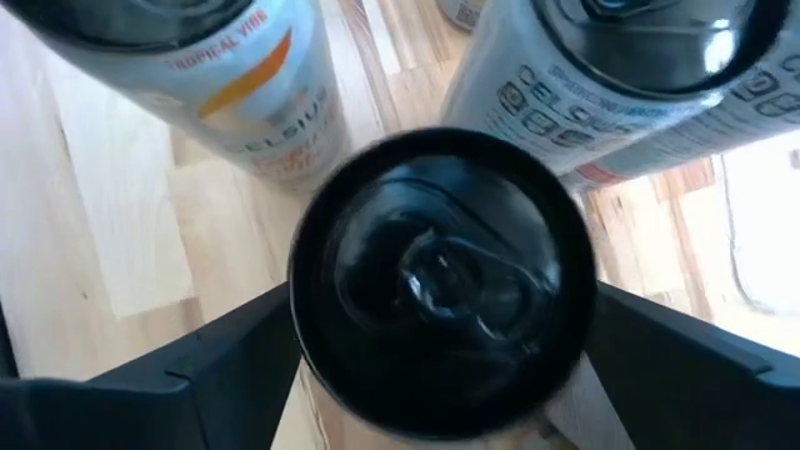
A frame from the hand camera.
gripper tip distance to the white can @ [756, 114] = 10 centimeters
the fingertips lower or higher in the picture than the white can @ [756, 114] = lower
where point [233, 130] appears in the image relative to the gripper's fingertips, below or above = above
